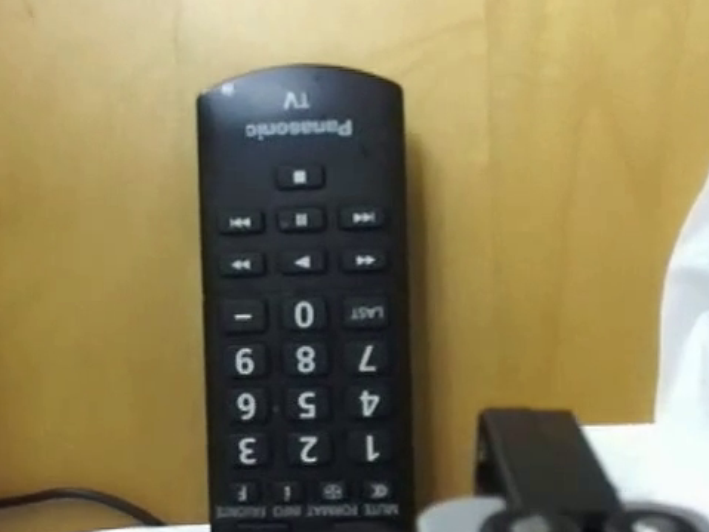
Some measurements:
The 3D distance between the black remote near (305, 317) and pixel (582, 351) comes to 2.9 inches.
Relative to the camera, the black remote near (305, 317) sits at a depth of 10.1 inches.
The camera depth at pixel (623, 282) is 10.9 inches.
Pixel (225, 445) sits 10.1 inches from the camera.
Pixel (582, 351) sits 10.9 inches from the camera.
